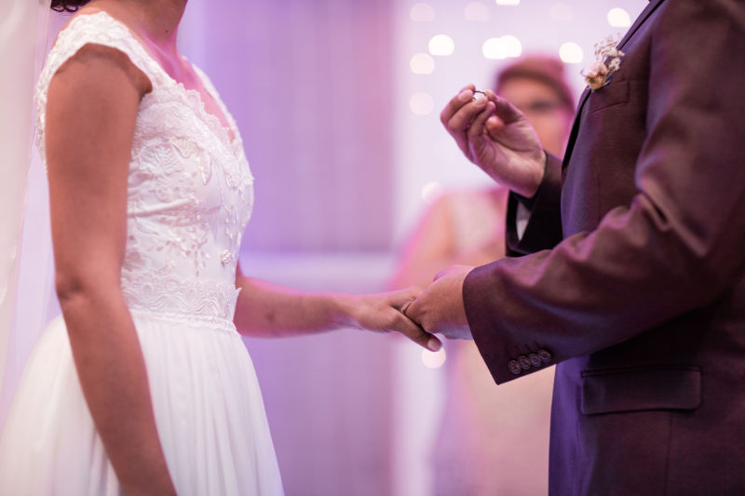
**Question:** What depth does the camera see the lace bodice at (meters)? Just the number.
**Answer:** 1.33

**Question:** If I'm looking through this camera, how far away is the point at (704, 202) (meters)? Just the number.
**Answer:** 1.21

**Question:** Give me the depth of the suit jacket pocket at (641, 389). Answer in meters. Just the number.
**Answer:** 1.27

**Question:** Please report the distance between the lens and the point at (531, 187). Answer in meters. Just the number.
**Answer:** 1.68

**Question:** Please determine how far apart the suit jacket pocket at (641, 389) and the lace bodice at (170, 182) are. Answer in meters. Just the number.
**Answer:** 0.64

